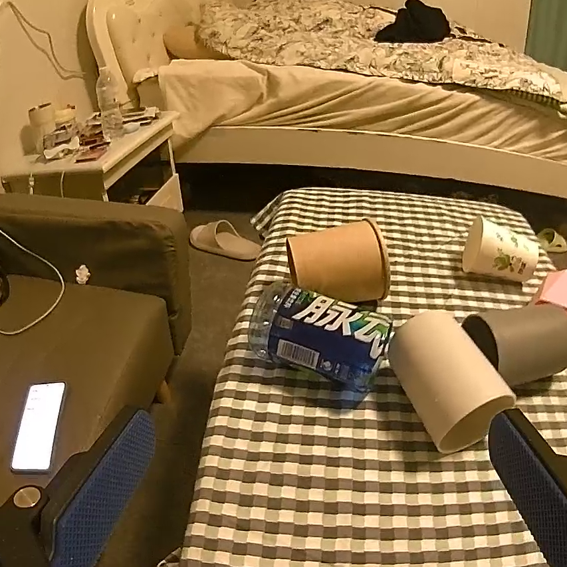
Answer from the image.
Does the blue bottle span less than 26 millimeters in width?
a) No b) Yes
a)
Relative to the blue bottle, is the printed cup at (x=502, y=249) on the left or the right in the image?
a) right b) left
a)
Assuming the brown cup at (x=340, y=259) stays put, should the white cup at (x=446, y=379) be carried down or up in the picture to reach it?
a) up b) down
a)
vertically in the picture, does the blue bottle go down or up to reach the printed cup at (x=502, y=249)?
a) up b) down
a)
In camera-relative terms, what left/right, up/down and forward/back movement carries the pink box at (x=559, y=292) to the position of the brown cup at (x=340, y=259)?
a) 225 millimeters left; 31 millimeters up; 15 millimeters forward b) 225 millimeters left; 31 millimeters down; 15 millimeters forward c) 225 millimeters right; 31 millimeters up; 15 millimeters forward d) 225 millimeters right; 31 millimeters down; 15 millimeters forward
a)
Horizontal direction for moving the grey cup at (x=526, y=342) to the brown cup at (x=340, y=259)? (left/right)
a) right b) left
b)
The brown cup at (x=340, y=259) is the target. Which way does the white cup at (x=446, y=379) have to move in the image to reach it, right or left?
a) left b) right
a)
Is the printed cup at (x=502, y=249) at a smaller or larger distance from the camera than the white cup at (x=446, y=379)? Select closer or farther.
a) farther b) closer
a)
